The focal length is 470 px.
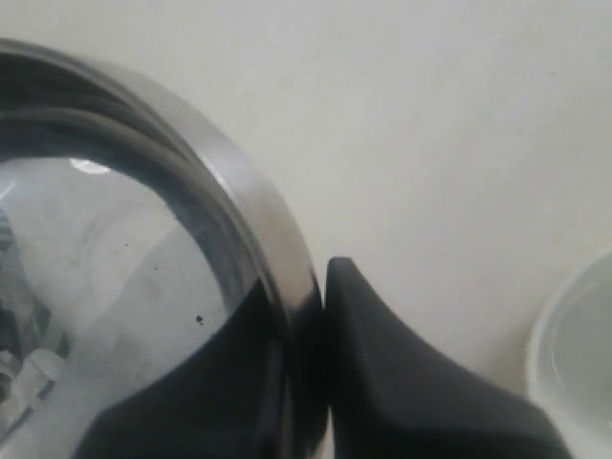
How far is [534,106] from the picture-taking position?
262 mm

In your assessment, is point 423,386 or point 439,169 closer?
point 423,386

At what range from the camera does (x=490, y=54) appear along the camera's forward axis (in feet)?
0.877

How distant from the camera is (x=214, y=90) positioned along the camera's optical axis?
29.2 cm

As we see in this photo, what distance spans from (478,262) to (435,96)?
9.7 cm

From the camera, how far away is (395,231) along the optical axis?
0.269 m

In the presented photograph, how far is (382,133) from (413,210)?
0.048 m

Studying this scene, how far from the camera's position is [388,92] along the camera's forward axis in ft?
0.901

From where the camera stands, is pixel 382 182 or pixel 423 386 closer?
pixel 423 386

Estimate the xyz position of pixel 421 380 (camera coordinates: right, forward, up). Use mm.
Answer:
(17, 71, -26)

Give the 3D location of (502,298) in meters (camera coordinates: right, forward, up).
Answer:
(0.108, 0.259, -0.049)

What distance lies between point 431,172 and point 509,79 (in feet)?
0.217

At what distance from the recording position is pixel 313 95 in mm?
281

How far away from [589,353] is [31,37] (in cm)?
38.6

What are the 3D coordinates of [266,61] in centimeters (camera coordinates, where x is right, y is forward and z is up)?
(-2.3, 28.8, 8.9)

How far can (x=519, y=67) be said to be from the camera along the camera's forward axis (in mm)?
264

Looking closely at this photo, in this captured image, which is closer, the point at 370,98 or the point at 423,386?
the point at 423,386

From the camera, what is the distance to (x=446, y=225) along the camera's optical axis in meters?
0.265

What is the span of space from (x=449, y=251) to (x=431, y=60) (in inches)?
4.30

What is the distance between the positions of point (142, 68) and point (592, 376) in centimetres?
31.3

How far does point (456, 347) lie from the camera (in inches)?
10.27
